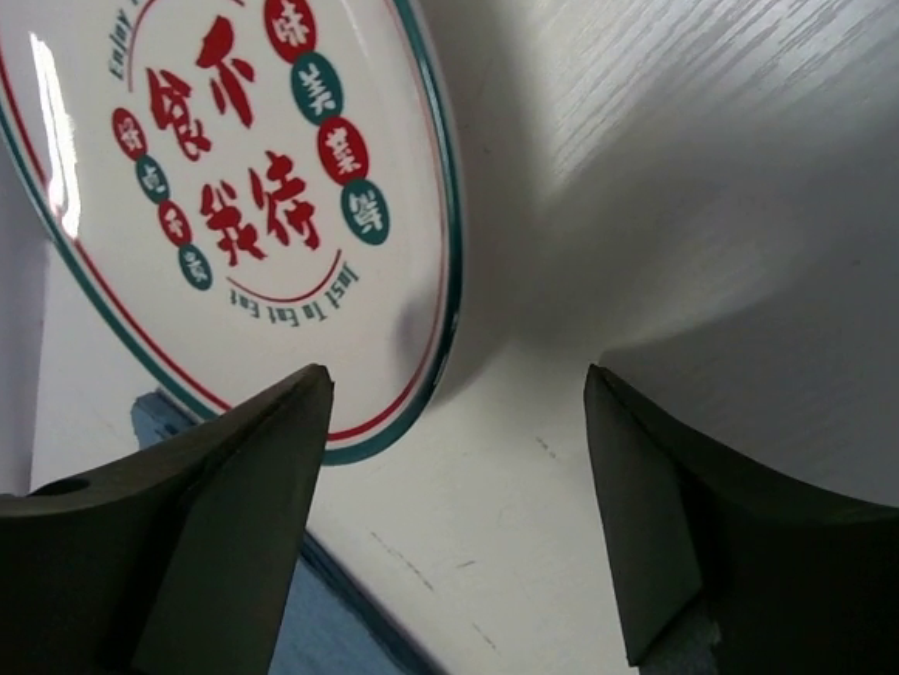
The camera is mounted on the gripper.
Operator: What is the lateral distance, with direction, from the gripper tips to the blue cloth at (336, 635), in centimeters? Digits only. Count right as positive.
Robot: -6.5
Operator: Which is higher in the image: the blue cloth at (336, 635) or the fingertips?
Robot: the fingertips
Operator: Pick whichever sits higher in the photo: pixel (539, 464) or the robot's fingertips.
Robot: the robot's fingertips
